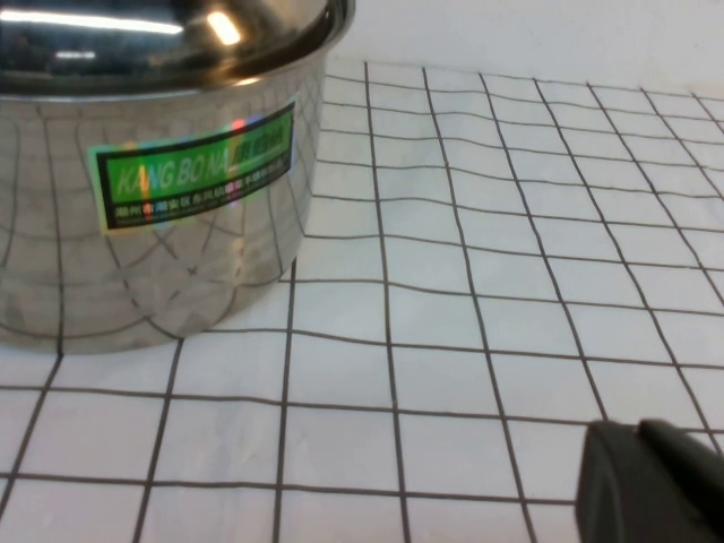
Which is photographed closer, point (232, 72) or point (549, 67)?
point (232, 72)

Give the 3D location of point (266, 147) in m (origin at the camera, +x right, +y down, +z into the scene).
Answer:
(-0.036, -0.054, 0.268)

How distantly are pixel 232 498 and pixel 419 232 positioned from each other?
195 millimetres

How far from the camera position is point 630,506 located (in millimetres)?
90

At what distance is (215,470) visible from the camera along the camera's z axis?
0.26 meters

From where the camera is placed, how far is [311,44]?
25.0 centimetres

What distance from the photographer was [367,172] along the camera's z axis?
432 millimetres

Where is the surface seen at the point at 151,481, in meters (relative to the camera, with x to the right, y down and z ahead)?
(-0.077, 0.072, 0.254)

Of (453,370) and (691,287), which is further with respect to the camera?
(691,287)

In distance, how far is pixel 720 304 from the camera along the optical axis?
386 mm

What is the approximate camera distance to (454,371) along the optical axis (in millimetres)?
319

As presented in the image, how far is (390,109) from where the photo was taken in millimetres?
498

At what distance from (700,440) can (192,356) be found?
22.8 centimetres

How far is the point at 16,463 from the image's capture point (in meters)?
0.25

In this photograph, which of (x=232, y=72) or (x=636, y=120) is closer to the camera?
(x=232, y=72)

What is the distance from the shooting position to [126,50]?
0.20 metres

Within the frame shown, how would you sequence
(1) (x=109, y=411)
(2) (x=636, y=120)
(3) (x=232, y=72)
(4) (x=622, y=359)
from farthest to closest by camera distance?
1. (2) (x=636, y=120)
2. (4) (x=622, y=359)
3. (1) (x=109, y=411)
4. (3) (x=232, y=72)

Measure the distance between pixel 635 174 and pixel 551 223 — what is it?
10.4cm

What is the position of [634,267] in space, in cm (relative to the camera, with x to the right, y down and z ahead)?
(15.9, -1.1, 40.1)

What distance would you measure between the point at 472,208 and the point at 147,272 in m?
0.22

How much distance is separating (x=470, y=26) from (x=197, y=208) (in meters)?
0.37

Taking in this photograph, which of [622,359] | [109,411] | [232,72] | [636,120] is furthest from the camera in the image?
[636,120]

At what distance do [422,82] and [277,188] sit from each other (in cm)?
28.3
